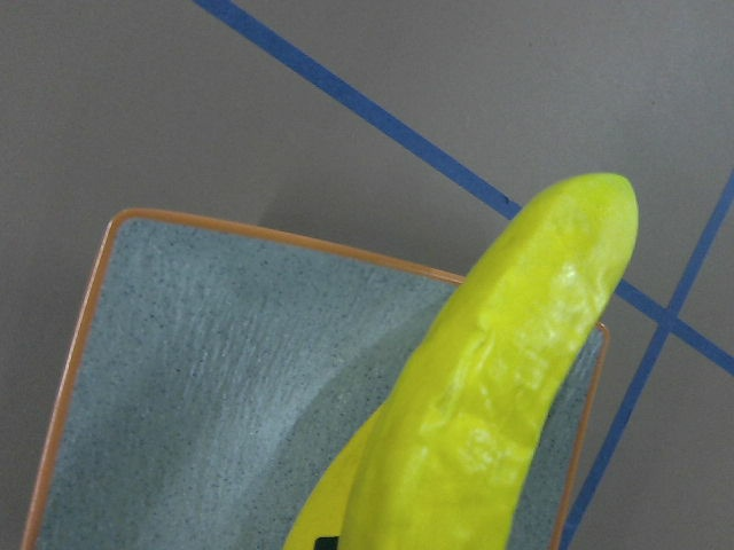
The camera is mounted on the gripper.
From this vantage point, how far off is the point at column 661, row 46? 0.310 m
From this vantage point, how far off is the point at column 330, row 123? 0.259 m
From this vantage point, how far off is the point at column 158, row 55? 0.235 m
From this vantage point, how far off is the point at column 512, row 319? 0.163 m
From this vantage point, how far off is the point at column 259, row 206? 0.252 m
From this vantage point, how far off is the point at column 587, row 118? 0.299 m
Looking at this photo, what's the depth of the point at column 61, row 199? 0.229 m
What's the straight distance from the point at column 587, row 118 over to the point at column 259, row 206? 0.190 m
